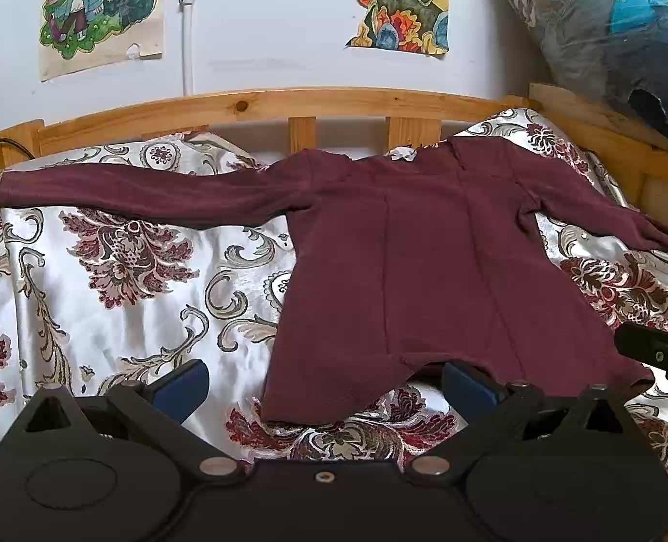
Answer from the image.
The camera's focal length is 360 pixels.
> The spot at (18, 301) or the spot at (604, 349), which one's closer?
spot at (18, 301)
> How much further from the lens than the spot at (322, 437) is the spot at (55, 182), in inches?
3.8
> Please estimate how far the spot at (604, 349) lies from the spot at (398, 342). I need it in inches.
8.8
> Tell me how far into the scene the spot at (589, 67) sits, measured from the camera. I need it in inches.
18.1
